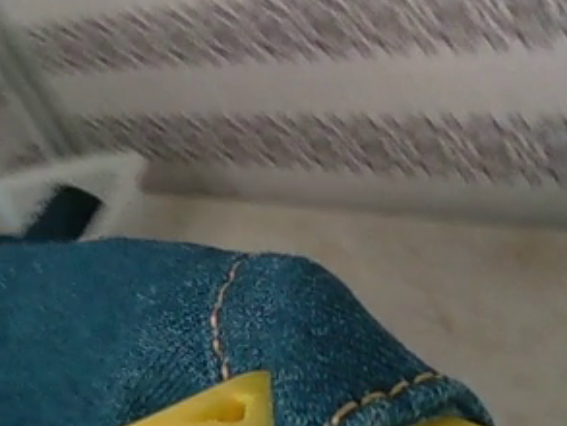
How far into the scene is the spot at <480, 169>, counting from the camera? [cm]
66.7
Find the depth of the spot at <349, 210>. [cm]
77.6
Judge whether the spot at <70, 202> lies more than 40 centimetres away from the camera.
Yes
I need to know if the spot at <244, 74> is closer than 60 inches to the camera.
Yes
